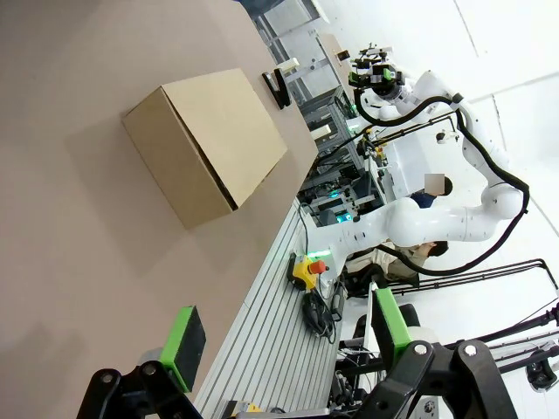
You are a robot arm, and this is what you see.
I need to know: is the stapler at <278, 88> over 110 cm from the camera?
No.
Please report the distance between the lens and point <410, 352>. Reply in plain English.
Looks like 10 cm.
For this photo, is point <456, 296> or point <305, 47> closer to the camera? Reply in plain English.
I'd say point <456, 296>.
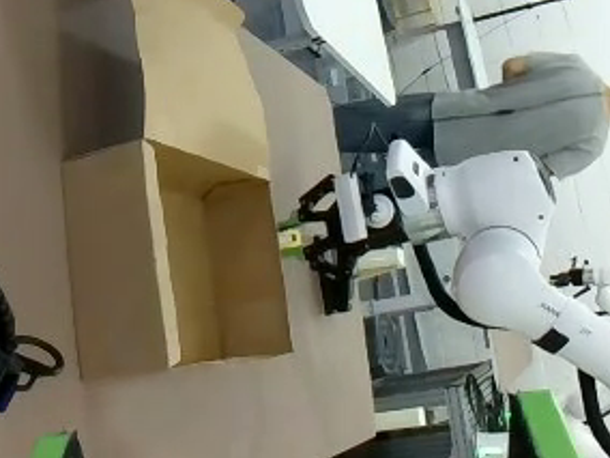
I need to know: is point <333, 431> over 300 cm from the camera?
No.
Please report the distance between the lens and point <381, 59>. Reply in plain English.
Looks like 174 cm.
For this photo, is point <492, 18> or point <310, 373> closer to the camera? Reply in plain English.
I'd say point <310, 373>.
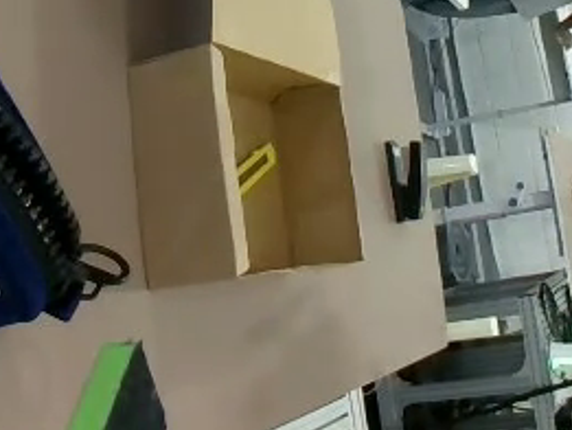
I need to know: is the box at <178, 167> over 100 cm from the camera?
No.
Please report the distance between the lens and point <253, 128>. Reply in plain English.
Looks like 80 cm.
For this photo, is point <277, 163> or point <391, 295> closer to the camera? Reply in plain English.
I'd say point <277, 163>.
